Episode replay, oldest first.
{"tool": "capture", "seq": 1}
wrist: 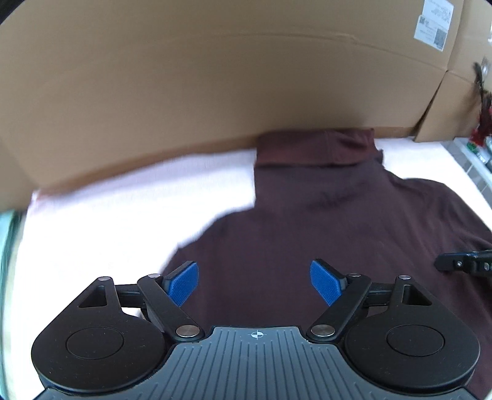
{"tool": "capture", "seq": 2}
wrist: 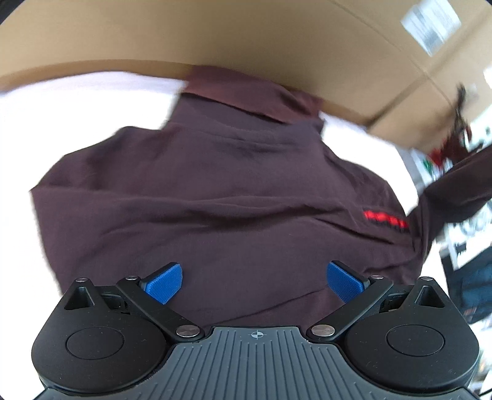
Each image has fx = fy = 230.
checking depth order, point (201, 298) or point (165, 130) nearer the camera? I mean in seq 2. Weighing point (201, 298) against point (165, 130) for camera distance, the nearer is point (201, 298).
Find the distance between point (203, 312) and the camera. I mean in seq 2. From the lens, point (203, 312) is about 15 cm away.
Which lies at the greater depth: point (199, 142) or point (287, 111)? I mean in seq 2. Seen from the camera, of point (199, 142) and point (287, 111) the further one is point (287, 111).
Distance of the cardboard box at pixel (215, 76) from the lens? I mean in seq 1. Seen from the camera, the cardboard box at pixel (215, 76) lies at a depth of 21 cm.
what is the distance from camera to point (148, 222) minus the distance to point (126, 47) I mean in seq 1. Subtracting the depth of point (126, 47) from that of point (148, 222) gives 10 cm.
